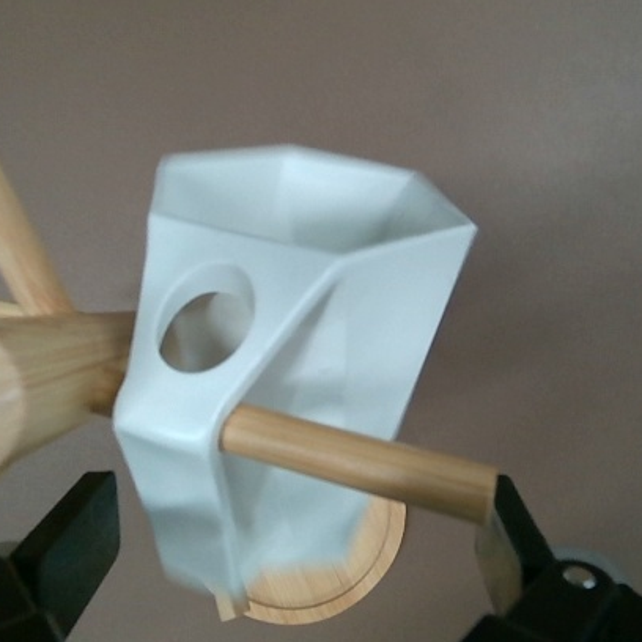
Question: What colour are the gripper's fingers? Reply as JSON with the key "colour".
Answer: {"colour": "black"}

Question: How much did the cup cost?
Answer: Can't tell from the photo.

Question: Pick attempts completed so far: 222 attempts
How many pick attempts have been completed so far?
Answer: So far, 222 attempts have been completed.

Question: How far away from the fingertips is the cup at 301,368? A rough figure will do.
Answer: My estimate: 2 inches.

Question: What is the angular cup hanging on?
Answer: The cup is hanging on a wooden peg of a stand.

